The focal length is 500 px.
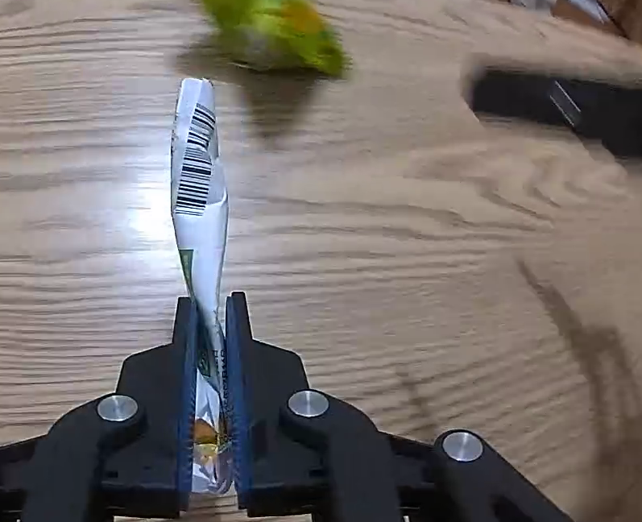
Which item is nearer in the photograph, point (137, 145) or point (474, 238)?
point (137, 145)

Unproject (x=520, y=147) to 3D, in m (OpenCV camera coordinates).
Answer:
(0.132, -0.067, 0.297)

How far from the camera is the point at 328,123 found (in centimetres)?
25.3

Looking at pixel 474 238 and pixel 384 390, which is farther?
pixel 474 238

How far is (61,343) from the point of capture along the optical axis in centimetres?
16.0

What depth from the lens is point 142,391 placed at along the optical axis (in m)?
0.085

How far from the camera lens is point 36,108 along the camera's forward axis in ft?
0.664

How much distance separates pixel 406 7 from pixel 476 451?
0.348 meters

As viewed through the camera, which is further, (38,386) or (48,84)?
(48,84)

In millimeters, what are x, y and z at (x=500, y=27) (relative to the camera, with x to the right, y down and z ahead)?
(166, -190, 376)

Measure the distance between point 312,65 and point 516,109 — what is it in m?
0.146

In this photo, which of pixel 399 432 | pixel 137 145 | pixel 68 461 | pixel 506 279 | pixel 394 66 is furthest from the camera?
pixel 394 66

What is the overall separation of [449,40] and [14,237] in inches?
12.42

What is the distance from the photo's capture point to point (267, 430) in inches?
3.15

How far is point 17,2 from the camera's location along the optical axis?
23.3 cm

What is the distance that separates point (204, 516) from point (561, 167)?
28.8 centimetres

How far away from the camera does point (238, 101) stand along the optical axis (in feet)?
0.794

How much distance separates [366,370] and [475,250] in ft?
0.292

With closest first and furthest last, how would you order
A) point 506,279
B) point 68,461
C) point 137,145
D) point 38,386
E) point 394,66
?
point 68,461 → point 38,386 → point 137,145 → point 506,279 → point 394,66

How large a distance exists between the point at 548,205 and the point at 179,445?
0.876 ft

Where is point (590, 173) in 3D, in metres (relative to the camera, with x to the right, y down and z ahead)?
(0.195, -0.052, 0.312)

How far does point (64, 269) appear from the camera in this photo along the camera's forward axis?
174mm

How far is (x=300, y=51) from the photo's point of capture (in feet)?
0.789
